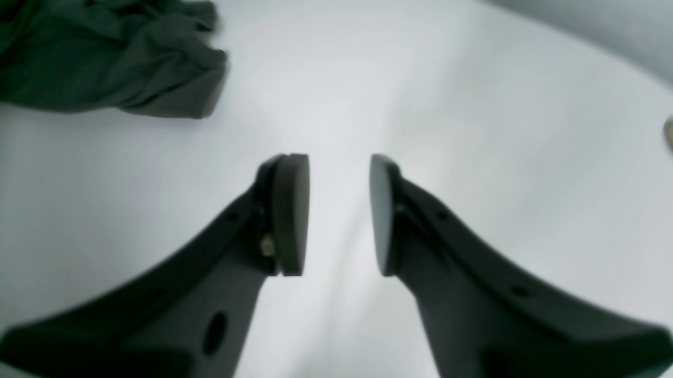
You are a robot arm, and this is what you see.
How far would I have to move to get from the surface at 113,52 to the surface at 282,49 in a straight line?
20.5cm
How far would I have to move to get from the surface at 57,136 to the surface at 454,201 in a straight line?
46.1cm
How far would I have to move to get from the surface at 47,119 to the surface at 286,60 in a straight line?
29.4cm
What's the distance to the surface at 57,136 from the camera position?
33.0cm
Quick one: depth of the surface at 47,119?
33.7cm
